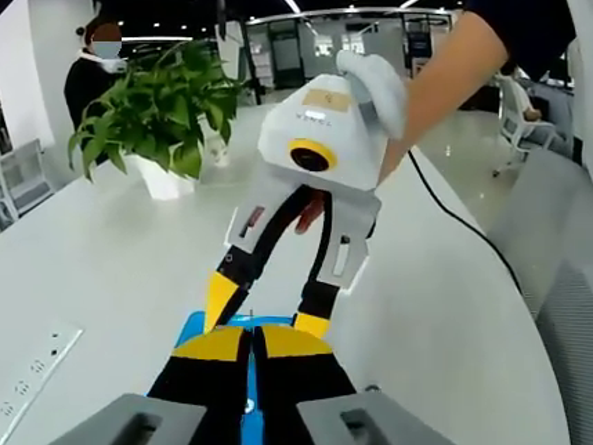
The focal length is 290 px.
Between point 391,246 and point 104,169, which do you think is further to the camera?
point 104,169

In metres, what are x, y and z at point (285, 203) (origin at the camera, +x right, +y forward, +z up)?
(-0.008, 0.202, 0.013)

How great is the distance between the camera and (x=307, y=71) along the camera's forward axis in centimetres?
531.1

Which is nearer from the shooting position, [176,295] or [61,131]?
[176,295]

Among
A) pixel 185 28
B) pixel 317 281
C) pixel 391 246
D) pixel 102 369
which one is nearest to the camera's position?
pixel 317 281

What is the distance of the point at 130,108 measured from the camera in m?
0.46

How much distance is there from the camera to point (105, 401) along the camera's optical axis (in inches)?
8.49

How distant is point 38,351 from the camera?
0.25m

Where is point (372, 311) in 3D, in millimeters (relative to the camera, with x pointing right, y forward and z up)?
(90, 322, -103)

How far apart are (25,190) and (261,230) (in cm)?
248.8

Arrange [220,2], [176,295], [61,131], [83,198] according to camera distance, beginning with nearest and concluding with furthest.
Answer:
[176,295]
[83,198]
[220,2]
[61,131]

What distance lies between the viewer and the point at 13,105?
1874mm

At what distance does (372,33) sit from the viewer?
4.88m

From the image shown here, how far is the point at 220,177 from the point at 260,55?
5508mm

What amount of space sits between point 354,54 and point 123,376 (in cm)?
36.2

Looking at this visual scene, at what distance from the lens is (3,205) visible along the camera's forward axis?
1458mm

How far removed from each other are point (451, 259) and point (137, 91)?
0.62m

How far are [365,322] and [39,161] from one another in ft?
8.56

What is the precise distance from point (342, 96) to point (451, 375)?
0.27 metres

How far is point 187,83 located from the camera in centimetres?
48.5

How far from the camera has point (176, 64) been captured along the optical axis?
51.4 centimetres

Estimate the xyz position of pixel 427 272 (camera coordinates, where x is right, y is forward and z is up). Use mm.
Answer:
(177, 361, -70)

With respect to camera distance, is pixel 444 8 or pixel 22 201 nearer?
pixel 22 201
